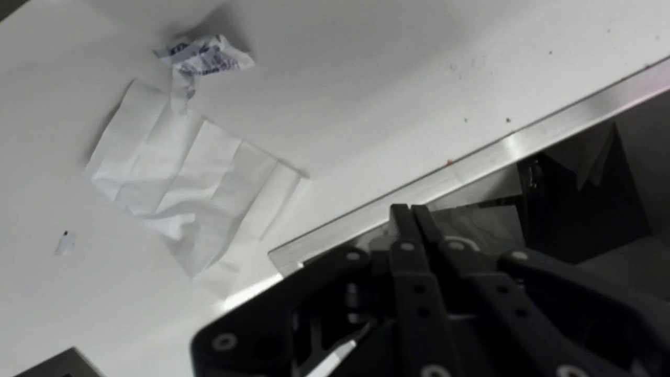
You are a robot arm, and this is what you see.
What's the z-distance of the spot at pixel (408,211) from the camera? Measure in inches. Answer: I'd say 6.2 in.
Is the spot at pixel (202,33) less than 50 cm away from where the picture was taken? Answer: yes
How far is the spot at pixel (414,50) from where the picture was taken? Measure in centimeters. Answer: Maybe 21.7 cm.
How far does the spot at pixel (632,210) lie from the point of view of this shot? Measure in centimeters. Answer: It's roughly 38.0 cm from the lens.
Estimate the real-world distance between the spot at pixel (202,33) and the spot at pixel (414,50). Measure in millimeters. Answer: They're about 121 mm apart.
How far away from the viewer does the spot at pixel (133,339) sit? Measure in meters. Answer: 0.302 m from the camera.
